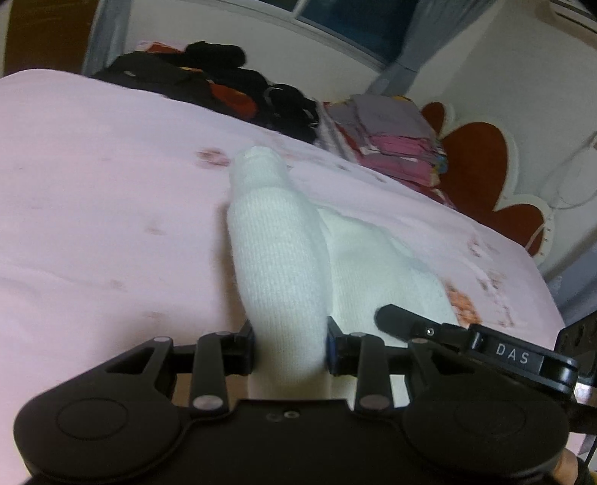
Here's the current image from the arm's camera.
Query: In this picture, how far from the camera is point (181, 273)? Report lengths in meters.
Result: 0.228 m
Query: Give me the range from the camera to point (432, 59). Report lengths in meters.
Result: 1.580 m
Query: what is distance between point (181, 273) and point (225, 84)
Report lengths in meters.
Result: 1.073 m
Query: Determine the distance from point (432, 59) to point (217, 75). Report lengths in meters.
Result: 1.570 m
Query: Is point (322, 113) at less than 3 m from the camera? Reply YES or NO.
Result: YES
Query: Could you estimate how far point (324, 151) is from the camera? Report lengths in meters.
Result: 0.526 m
